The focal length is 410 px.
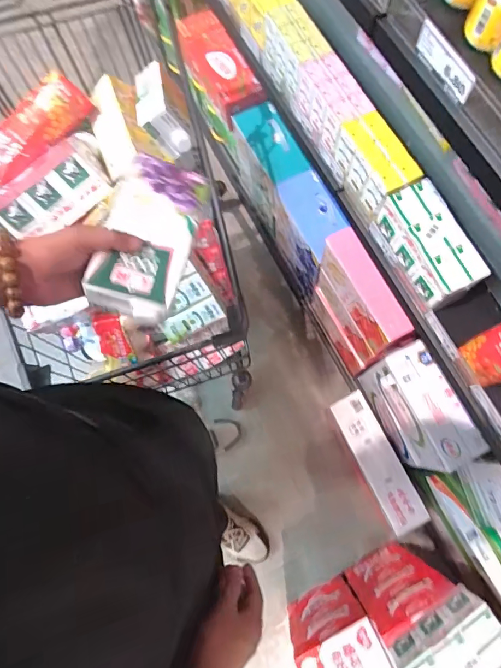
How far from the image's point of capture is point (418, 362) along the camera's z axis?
0.875 meters

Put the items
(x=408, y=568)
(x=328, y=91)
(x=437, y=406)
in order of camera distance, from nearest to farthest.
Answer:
1. (x=328, y=91)
2. (x=437, y=406)
3. (x=408, y=568)

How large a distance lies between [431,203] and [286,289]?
2.617 ft

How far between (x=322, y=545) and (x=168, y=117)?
122.1 cm

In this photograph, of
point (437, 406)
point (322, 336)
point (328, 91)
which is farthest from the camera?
point (322, 336)

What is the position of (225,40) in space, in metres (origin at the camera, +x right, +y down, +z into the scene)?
(-0.068, -0.855, 1.151)

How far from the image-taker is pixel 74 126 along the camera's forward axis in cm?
76.7

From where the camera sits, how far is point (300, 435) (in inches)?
50.72

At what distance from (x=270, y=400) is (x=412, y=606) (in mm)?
716

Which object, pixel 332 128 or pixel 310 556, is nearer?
pixel 332 128

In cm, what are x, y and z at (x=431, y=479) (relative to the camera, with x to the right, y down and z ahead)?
(42.9, 34.1, 94.5)

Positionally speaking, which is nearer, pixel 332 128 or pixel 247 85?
pixel 332 128

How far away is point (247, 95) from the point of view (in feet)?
3.648

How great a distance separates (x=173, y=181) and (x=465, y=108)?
342 mm

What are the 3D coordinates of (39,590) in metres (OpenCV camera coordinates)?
(-0.124, 0.152, 0.264)

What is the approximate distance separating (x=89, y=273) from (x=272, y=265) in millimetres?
1022

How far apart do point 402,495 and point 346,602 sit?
11.06 inches

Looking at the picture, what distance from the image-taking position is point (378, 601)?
0.936 m

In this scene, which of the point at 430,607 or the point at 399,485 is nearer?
the point at 430,607

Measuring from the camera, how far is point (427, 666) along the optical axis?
27.31 inches

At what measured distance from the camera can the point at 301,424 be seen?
1300 mm

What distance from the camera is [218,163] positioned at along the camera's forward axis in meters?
1.459

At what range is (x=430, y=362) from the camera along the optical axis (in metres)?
0.868
